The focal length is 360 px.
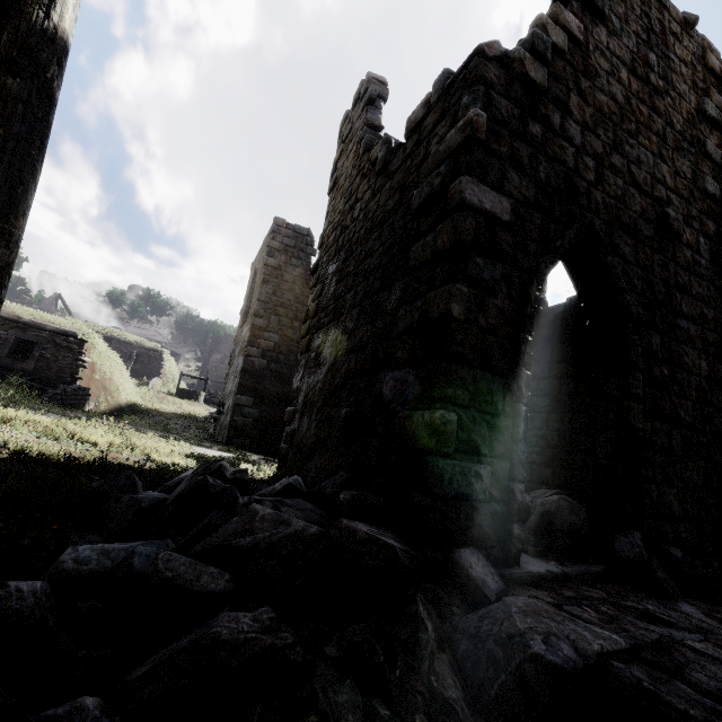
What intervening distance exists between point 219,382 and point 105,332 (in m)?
18.2

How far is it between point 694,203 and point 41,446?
10.7 metres

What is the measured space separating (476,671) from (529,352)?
112 inches

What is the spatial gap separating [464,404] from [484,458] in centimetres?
56

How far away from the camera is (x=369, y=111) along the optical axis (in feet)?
27.4

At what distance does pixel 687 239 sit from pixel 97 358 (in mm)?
19790

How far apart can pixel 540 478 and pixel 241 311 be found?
57.1ft

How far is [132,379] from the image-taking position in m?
26.0

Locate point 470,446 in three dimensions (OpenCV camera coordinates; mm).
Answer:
(1049, 812, 3441)

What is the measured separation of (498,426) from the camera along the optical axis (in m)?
3.62

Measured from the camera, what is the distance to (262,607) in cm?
198

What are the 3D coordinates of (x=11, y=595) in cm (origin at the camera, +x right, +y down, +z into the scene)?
(-215, 144, 222)

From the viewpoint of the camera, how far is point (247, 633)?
5.81ft

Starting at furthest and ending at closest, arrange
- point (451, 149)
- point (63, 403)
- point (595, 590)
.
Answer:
1. point (63, 403)
2. point (451, 149)
3. point (595, 590)

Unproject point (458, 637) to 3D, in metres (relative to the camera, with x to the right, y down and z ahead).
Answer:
(0.66, 1.89, 2.46)

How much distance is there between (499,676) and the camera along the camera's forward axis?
2.15 metres

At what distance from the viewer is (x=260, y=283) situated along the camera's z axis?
16062 mm

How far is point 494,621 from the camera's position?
242cm

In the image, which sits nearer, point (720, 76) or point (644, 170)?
point (644, 170)

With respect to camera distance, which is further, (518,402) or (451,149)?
(451,149)

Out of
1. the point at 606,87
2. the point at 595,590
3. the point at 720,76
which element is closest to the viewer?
the point at 595,590

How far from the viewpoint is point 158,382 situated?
26781 millimetres

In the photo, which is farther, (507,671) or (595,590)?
(595,590)
